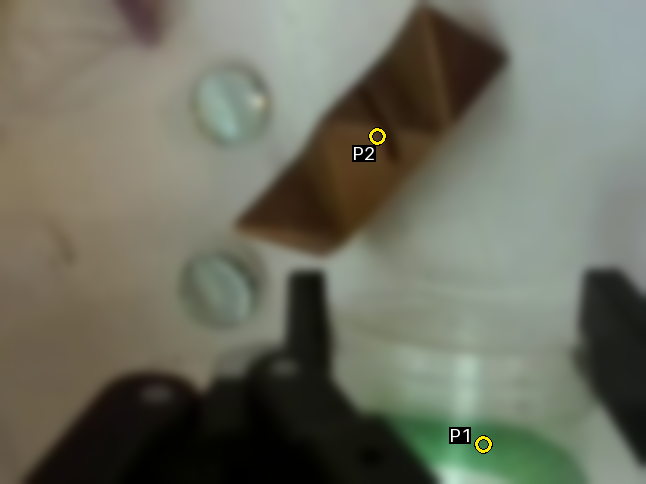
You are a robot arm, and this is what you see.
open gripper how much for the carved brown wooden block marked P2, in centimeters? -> About 2.1 centimeters.
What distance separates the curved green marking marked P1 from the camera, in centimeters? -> Around 19.2 centimeters.
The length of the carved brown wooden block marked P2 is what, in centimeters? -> close to 5.9 centimeters
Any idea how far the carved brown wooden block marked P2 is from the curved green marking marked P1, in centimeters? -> That's roughly 7.9 centimeters.
